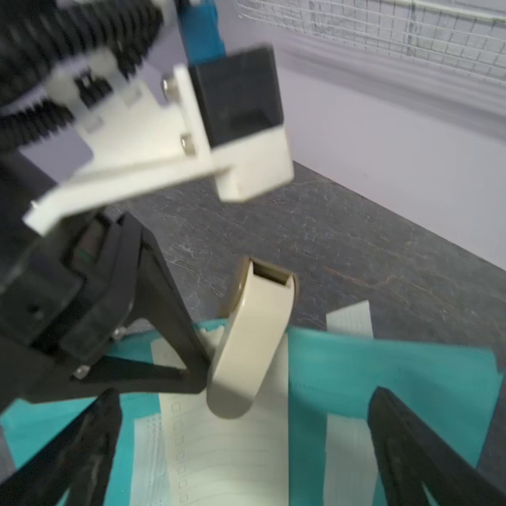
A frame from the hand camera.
Input: The cream paper receipt: how far in front of the fingers, along the direction the hand points in cm? Digits only.
Output: 2.1
Input: The beige plastic stapler: how far in front of the fingers, along the direction the hand points in cm? Digits only.
Output: 3.2
Input: How far must the arm move sideways so the gripper is aligned with the cream paper receipt in cm? Digits only. Use signs: + is left.
Output: 0.7
Input: Determine the vertical component, in the gripper camera image, of the cream paper receipt's offset from the gripper's pointing line. In cm, please. Digits only. Positive means up.
Output: -6.4
